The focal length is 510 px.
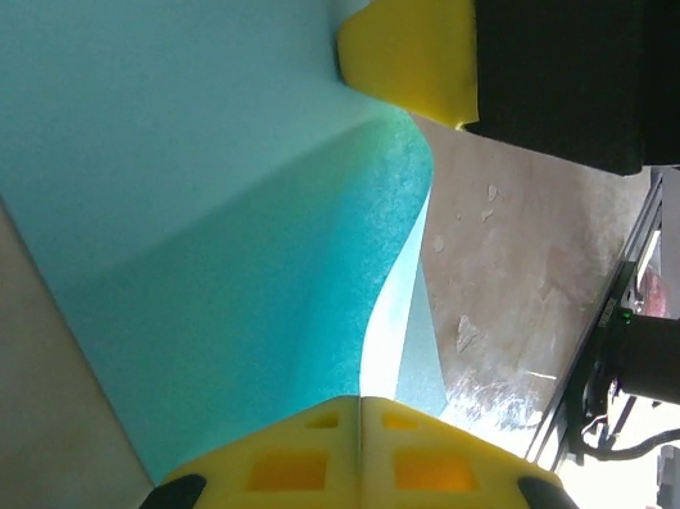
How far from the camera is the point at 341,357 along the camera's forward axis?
13.2cm

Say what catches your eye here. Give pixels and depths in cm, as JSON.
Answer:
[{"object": "paper", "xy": [186, 185], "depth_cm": 9.4}]

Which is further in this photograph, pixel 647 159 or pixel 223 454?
pixel 647 159

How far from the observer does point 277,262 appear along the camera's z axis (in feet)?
0.373

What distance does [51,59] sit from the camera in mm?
75

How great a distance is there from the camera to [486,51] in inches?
3.75

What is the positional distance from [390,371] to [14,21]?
0.401ft

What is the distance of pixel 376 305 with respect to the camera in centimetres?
14.3

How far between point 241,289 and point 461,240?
103 millimetres

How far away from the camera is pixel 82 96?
78mm

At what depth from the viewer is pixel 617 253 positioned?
0.422 metres

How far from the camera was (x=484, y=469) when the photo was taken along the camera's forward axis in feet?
0.218

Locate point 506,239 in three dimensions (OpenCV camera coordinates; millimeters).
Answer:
(73, -7, 220)

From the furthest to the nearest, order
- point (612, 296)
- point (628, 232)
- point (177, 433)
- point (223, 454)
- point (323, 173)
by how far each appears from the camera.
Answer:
point (628, 232) > point (612, 296) > point (323, 173) > point (177, 433) > point (223, 454)

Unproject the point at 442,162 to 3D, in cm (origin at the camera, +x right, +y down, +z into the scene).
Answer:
(3.4, -3.1, 16.9)

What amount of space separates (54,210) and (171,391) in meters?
0.039

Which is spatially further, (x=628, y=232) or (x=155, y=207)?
(x=628, y=232)

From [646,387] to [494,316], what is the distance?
221 mm
